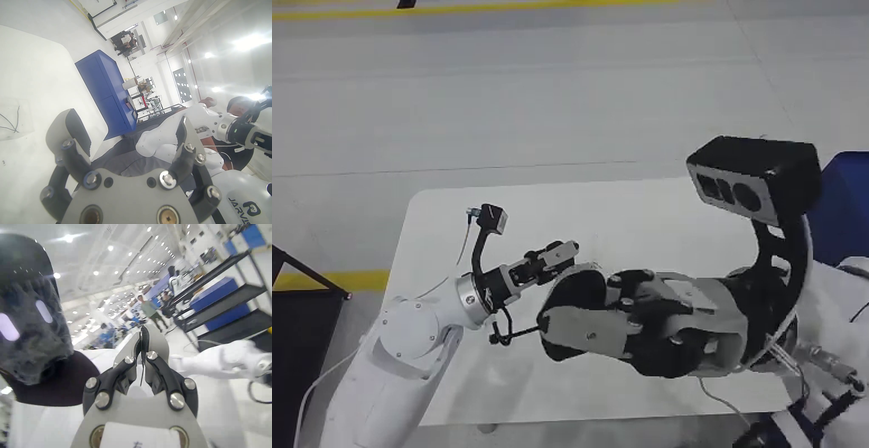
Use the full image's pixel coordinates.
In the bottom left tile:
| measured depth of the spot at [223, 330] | 1326 millimetres |
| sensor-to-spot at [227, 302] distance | 1105 millimetres |
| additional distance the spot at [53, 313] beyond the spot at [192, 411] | 110 millimetres |
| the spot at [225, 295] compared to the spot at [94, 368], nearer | the spot at [94, 368] |
